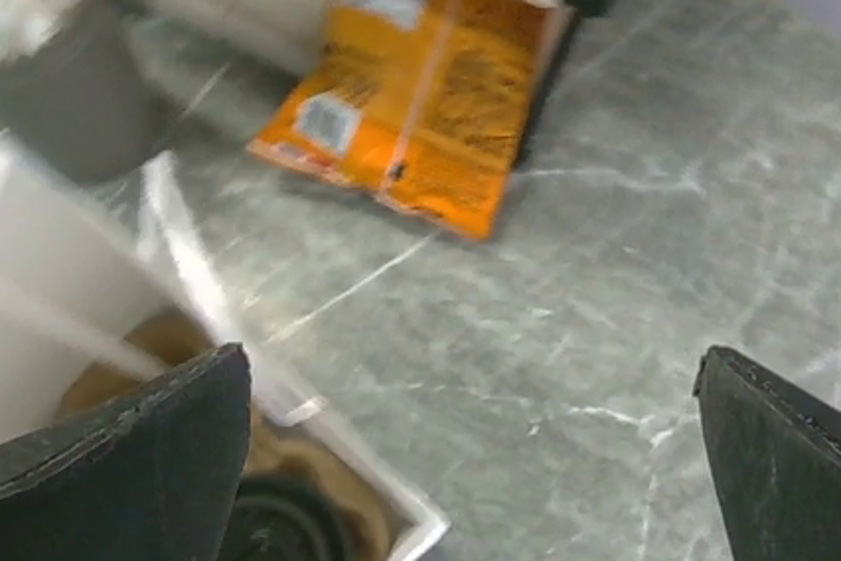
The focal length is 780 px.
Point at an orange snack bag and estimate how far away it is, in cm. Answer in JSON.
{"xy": [411, 109], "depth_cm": 53.0}
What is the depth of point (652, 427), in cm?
55.2
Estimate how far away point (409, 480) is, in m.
0.520
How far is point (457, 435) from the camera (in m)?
0.532
